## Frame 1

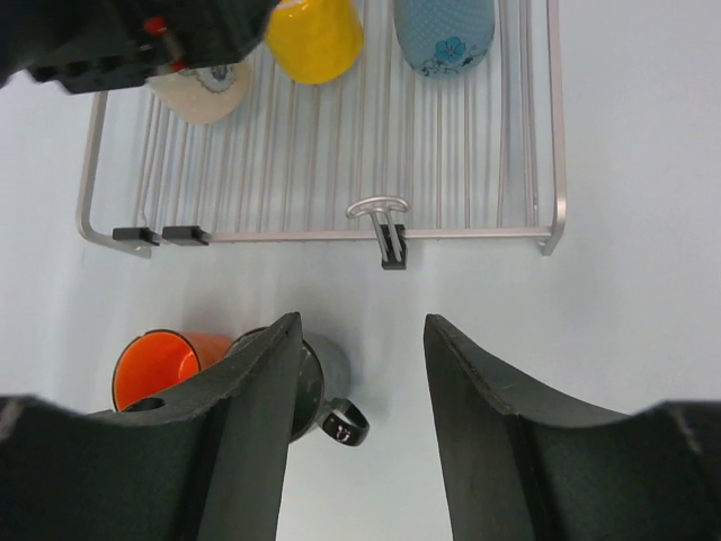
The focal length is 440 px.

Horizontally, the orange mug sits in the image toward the left.
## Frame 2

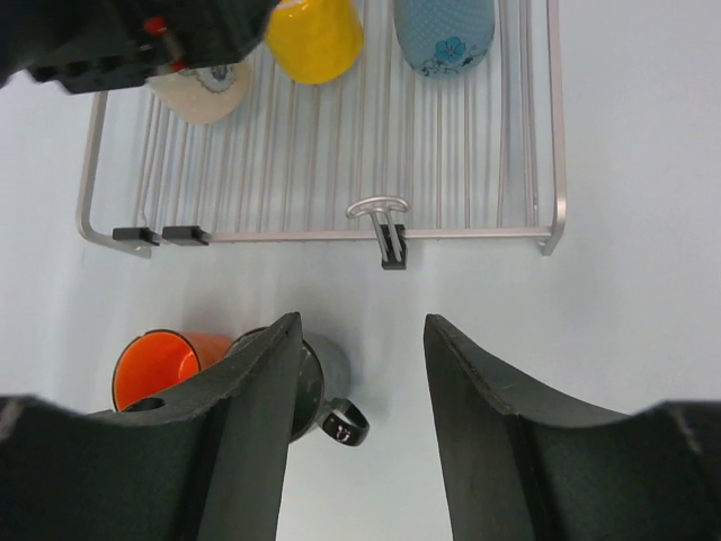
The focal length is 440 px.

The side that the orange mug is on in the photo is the left.
